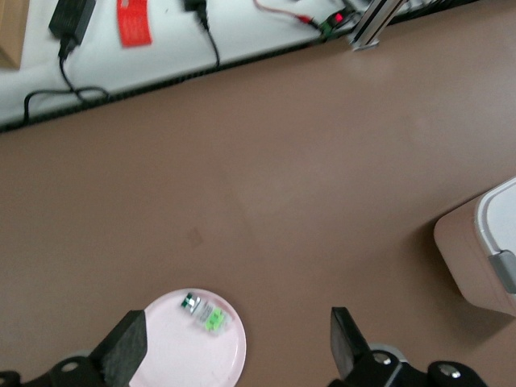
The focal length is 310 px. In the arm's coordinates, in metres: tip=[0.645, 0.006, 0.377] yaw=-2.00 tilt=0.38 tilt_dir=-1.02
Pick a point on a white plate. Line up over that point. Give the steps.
White plate: pixel (185, 356)
Going straight down, the gripper lands at: (207, 283)
Offset right in the picture ≈ -0.032 m
Offset up in the picture ≈ -0.113 m
Picture right, in the arm's axes = (cos(yaw), sin(yaw)) = (cos(-2.00), sin(-2.00)) = (-0.416, -0.909)
Picture up, in the arm's axes = (-sin(yaw), cos(yaw)) = (0.909, -0.416)
Move = offset right * picture right + offset up * picture up = -0.032 * (-0.416, -0.909) + (-0.113) * (0.909, -0.416) = (-0.089, 0.076) m
Target = tip + move = (0.645, 0.006) + (-0.089, 0.076) = (0.556, 0.082) m
Distance to move = sqrt((-0.089)^2 + 0.076^2) = 0.117 m
Lined up before moving (within 0.02 m)? 0.117 >= 0.02, so no
